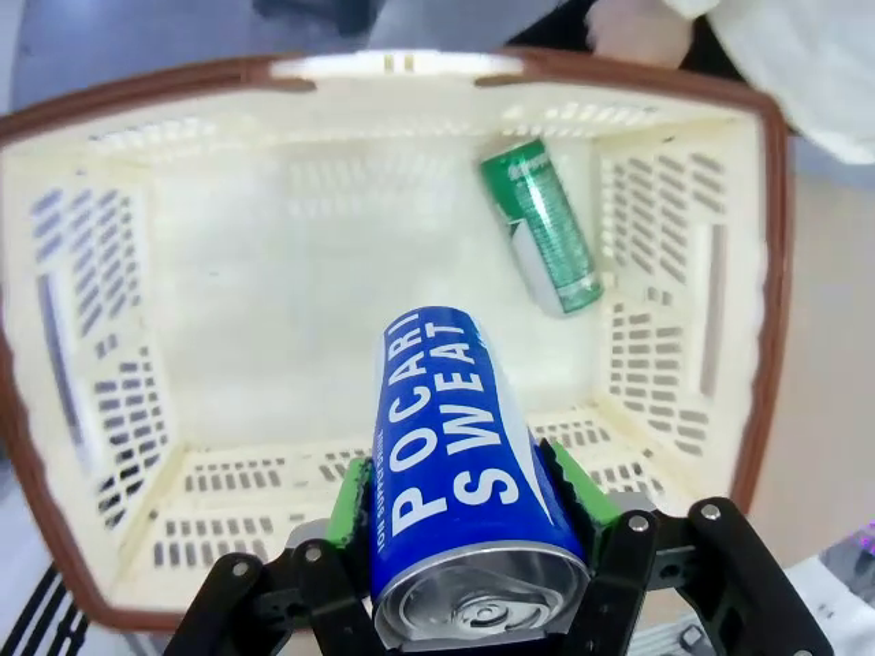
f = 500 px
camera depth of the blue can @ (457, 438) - 12.1 centimeters.
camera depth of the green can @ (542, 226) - 33.8 centimeters.
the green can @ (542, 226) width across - 5.0 centimeters.
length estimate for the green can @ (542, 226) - 12.7 centimeters.
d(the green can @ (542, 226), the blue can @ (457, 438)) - 24.9 centimeters.
